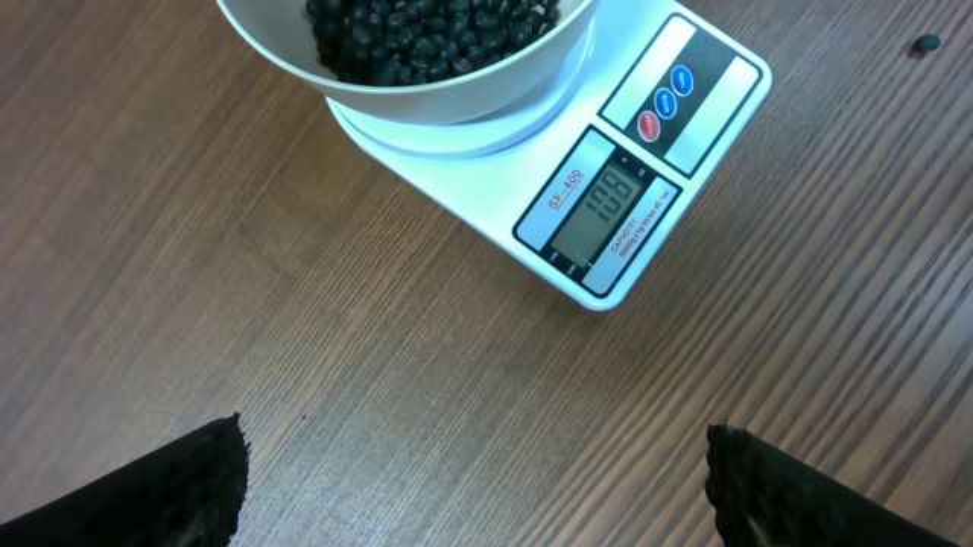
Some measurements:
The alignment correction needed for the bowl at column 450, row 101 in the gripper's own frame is 13 mm left and 50 mm up.
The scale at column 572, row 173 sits 172 mm from the gripper's fingertips.
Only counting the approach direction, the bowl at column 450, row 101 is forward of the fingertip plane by 119 mm.
